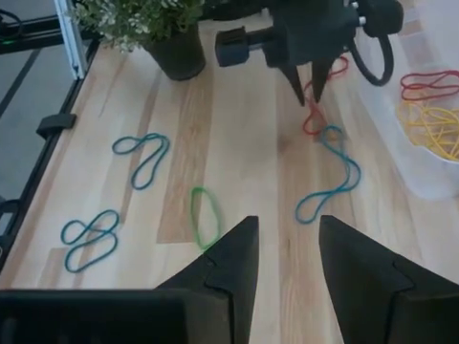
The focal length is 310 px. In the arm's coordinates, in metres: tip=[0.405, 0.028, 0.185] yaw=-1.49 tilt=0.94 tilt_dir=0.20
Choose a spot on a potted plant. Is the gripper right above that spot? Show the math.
Potted plant: at (151, 24)
Spot straight below the gripper: (308, 315)
Error right in the image ~ -0.145 m
Error up in the image ~ 0.280 m
Image right, in the arm's axes = (cos(yaw), sin(yaw)) = (cos(-1.49), sin(-1.49)) = (0.081, -0.997)
Image up, in the arm's axes = (-sin(yaw), cos(yaw)) = (0.997, 0.081)
Move = error right * image right + error up * image up = -0.145 * (0.081, -0.997) + 0.280 * (0.997, 0.081) = (0.267, 0.167) m
New position = tip + move = (0.405, 0.028) + (0.267, 0.167) = (0.672, 0.195) m
Length of the move = sqrt(0.267**2 + 0.167**2) = 0.315 m
Lined up (within 0.02 m)? 0.315 >= 0.02, so no
